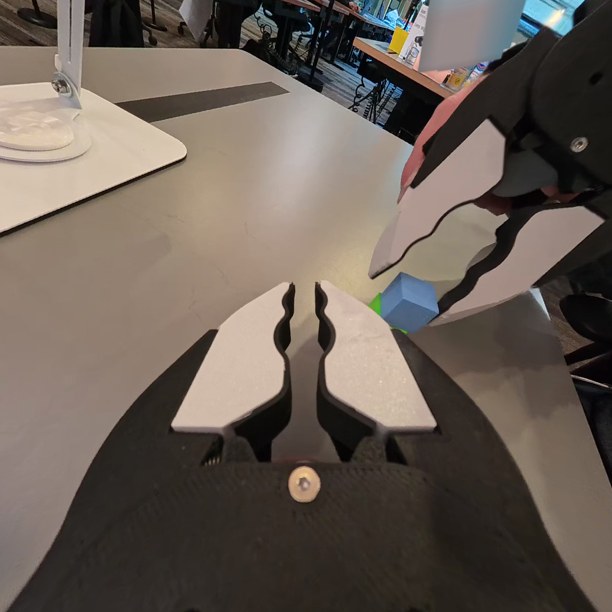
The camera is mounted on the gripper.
the surface at (57, 341) distance from lens (centimeters): 14.5
camera depth of the surface at (72, 202) (centimeters): 19.9
which nearer the surface at (406, 309) vs the surface at (318, 257): surface at (406, 309)
farther from viewpoint the surface at (109, 194) vs the surface at (25, 356): surface at (109, 194)
camera range to the surface at (367, 131) (centimeters): 58.1
Distance (the surface at (57, 341), the surface at (318, 257)) (centimeters): 20.8
